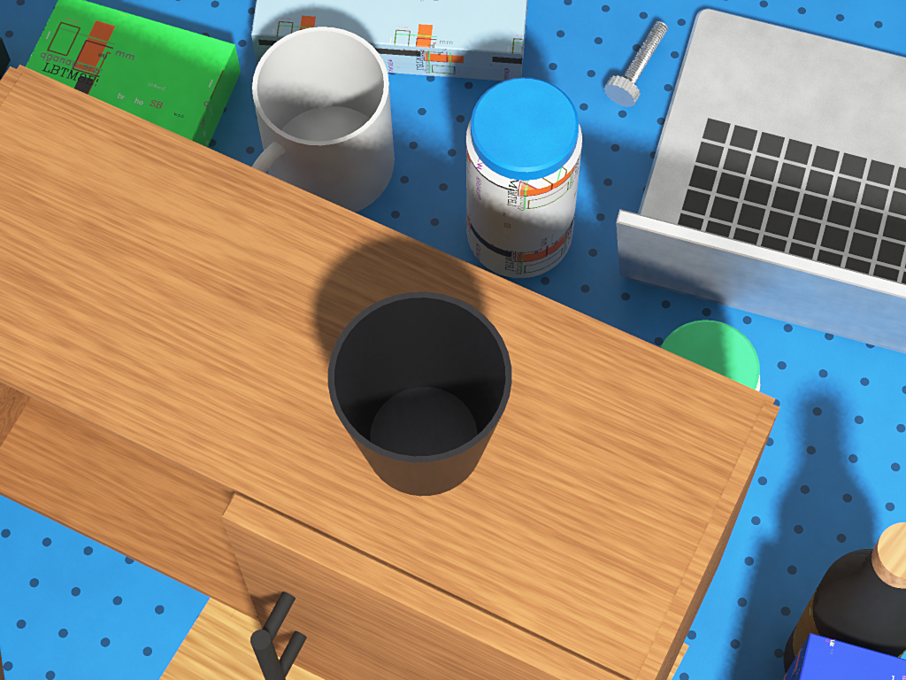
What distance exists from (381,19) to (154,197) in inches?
14.35

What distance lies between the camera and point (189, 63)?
1358 mm

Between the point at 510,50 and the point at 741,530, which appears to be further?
the point at 510,50

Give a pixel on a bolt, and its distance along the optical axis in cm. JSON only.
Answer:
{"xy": [625, 83], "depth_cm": 136.5}

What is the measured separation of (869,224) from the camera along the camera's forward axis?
52.48 inches

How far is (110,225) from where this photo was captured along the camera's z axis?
3.437ft

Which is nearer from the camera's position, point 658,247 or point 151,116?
point 658,247

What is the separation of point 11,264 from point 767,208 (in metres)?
0.536

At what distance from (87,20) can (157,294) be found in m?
0.406

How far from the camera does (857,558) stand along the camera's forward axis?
1084 millimetres

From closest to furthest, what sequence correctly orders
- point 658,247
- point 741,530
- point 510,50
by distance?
point 658,247
point 741,530
point 510,50

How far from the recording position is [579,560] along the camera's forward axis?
973mm

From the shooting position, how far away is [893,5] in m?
1.416

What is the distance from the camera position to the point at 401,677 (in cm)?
111.5

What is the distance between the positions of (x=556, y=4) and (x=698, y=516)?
0.547 m

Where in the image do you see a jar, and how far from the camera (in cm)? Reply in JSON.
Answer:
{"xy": [522, 176], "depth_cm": 120.2}

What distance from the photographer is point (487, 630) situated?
95.9 cm

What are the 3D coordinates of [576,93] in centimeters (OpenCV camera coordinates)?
(8.6, -17.2, 139.0)

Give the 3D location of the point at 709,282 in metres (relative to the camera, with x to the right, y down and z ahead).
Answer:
(0.160, -0.036, 1.249)
